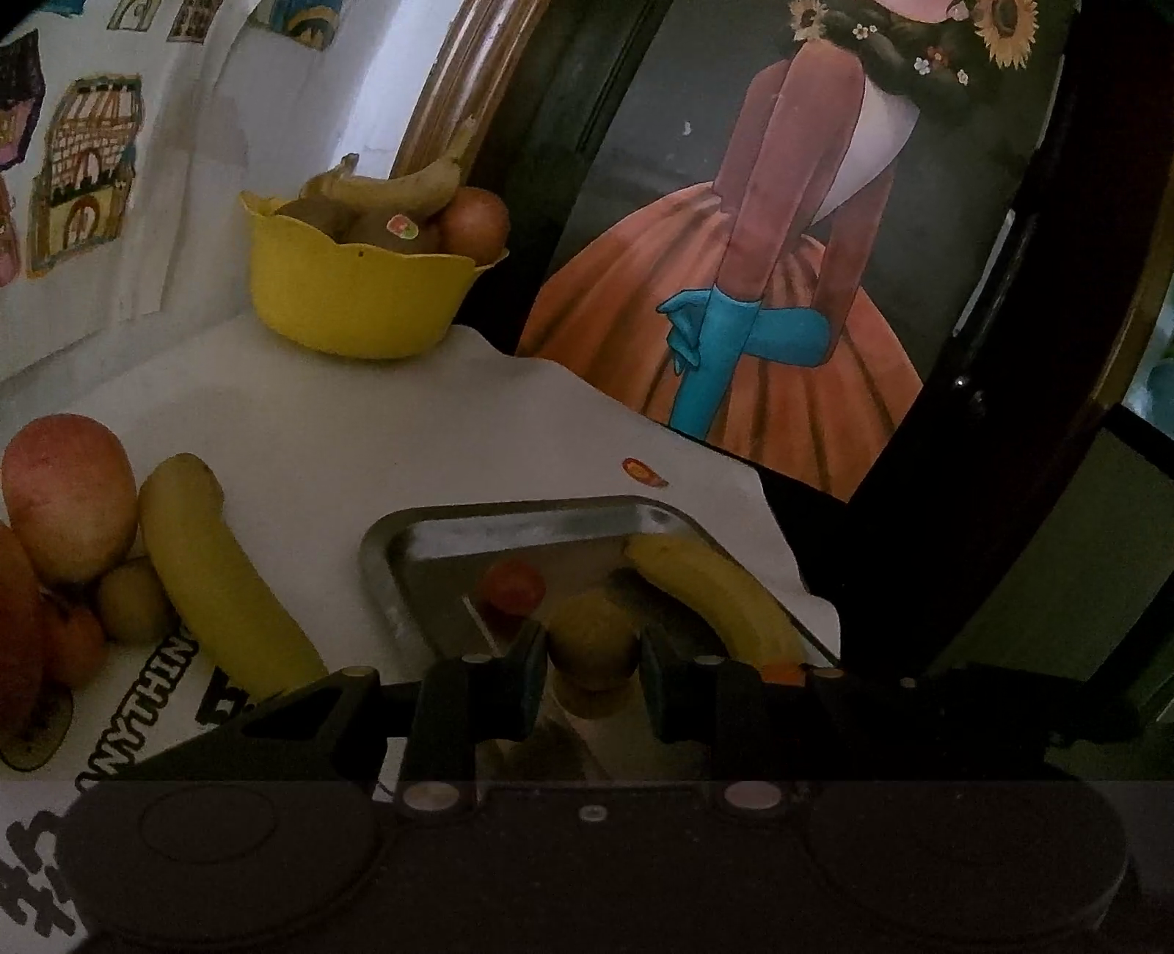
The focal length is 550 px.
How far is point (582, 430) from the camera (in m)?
0.45
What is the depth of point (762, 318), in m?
0.72
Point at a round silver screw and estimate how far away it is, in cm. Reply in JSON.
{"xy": [425, 796], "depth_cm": 5.7}
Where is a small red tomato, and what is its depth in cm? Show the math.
Position in the image: (511, 584)
Edges: (486, 571), (540, 603)
Apparent size = sqrt((540 - 486)^2 + (603 - 571)^2) = 63 px
True size ≈ 2.7 cm
Distance from the camera = focal length * true size / apparent size = 550 * 2.7 / 63 = 23.6 cm
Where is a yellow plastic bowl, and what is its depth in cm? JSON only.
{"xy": [336, 299], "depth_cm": 32.0}
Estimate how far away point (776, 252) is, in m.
0.68
